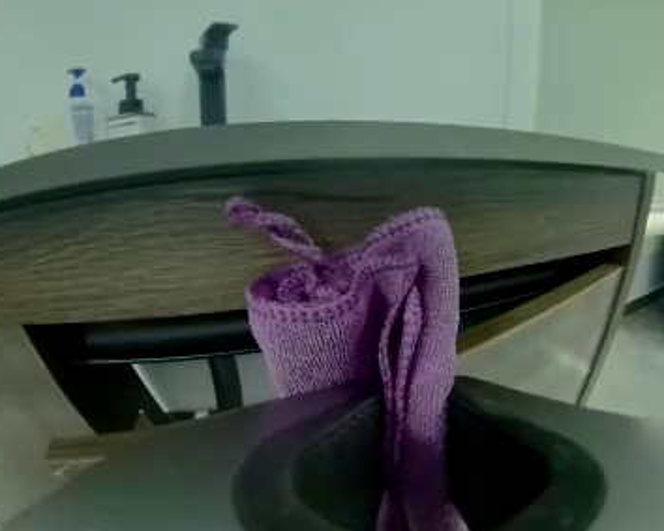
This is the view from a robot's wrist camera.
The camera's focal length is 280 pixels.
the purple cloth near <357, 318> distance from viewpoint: 9.7 cm
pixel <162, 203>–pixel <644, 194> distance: 28.0 cm
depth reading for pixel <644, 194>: 12.0 cm
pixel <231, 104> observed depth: 49.4 cm
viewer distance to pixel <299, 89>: 49.3 cm
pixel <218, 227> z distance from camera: 10.4 cm
